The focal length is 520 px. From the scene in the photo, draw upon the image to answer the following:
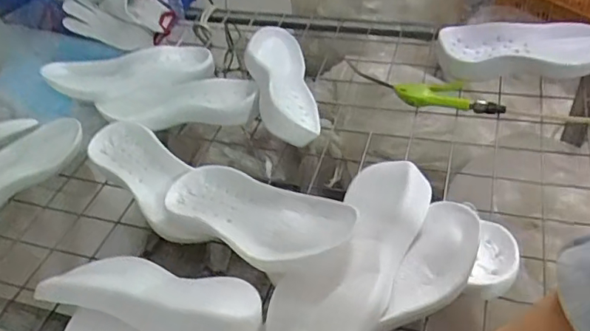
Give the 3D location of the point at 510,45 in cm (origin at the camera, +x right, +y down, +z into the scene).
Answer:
(36.0, -20.1, 87.2)

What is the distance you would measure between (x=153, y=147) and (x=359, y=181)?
0.347 m

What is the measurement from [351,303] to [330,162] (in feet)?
2.795

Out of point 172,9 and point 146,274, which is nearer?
point 146,274

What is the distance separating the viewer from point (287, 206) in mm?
652

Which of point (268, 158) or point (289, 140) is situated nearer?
point (289, 140)

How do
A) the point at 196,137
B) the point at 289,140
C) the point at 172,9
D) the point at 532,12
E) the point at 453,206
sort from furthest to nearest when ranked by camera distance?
the point at 532,12, the point at 196,137, the point at 172,9, the point at 289,140, the point at 453,206

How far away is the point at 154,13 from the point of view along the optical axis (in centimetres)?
100.0

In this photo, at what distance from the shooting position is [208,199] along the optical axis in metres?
0.715

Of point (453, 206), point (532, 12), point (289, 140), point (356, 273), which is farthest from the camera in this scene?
point (532, 12)

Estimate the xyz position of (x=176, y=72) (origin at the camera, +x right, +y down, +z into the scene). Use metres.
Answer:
(-0.218, -0.171, 0.958)

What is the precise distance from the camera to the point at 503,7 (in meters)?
1.715

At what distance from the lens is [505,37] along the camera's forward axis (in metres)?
0.887

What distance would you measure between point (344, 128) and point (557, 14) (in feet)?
3.068

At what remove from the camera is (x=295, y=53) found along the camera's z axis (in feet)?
3.309

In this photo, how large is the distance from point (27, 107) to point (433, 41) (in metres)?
0.793

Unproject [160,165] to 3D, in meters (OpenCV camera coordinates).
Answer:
(-0.209, -0.001, 0.806)

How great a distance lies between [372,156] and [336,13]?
653 millimetres

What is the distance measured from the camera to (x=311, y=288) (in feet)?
1.852

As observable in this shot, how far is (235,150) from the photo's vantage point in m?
1.565

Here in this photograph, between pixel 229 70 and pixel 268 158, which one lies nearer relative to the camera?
pixel 229 70

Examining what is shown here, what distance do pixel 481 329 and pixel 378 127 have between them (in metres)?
0.589

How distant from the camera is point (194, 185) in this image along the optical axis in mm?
743
